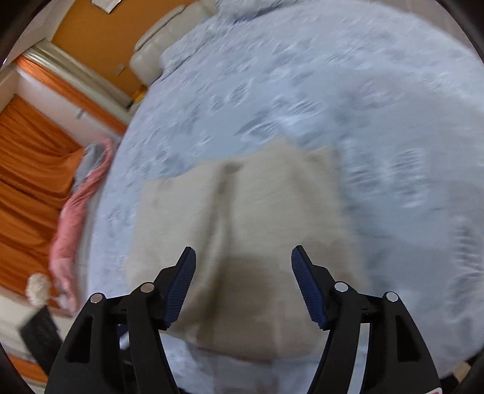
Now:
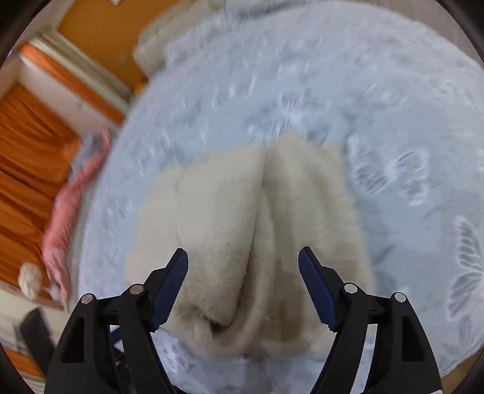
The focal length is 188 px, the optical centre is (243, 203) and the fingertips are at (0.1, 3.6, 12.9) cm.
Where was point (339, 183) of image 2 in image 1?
[332, 188]
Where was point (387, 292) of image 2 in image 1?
[380, 292]
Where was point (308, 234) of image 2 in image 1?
[302, 237]
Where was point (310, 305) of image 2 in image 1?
[304, 305]
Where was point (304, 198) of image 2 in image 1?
[297, 202]
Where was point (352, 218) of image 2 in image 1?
[346, 222]
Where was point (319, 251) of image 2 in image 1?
[313, 255]
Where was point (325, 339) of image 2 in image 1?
[322, 341]
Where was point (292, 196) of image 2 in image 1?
[285, 200]
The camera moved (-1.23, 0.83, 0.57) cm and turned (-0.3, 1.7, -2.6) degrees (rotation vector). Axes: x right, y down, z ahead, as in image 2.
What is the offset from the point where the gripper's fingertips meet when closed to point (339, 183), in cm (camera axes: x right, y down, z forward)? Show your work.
Same point in image 1: (332, 188)
Lens distortion: too large to triangulate
Depth ≈ 18.8 cm
Right of the camera ≈ 10.7 cm
Down from the camera ≈ -2.1 cm
Offset = (right, down, depth) - fingertips = (10.7, -2.1, 18.8) - (0.1, 3.6, 12.9) = (10.6, -5.7, 5.9) cm
Between the fingers? no
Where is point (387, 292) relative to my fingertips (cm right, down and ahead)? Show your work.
Same point in image 1: (380, 292)
Lens distortion: too large to triangulate
Depth ≈ 12.5 cm
Right of the camera ≈ 13.8 cm
Down from the camera ≈ 8.6 cm
Offset = (right, down, depth) - fingertips = (13.8, 8.6, 12.5) - (0.1, 3.6, 12.9) = (13.7, 5.0, -0.4) cm
Between the fingers? no
